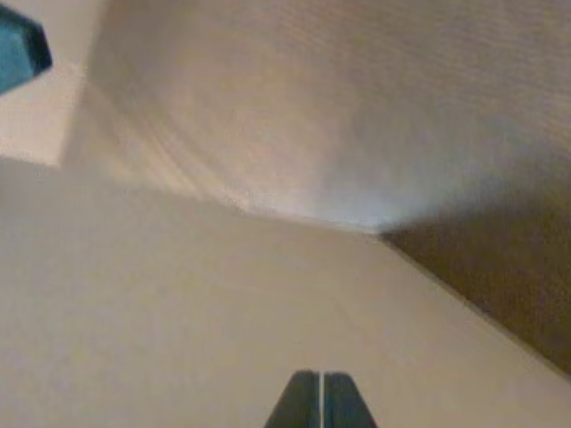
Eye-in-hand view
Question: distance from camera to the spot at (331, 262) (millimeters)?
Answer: 244

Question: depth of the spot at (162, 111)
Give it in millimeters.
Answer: 627

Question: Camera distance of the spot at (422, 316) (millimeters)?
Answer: 229

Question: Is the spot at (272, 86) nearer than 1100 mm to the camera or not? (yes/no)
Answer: Yes.

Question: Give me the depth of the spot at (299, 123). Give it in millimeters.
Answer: 417

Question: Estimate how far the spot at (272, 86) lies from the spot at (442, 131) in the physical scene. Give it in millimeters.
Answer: 187

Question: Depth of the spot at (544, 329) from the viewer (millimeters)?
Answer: 246

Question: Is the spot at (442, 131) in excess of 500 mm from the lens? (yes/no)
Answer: No.

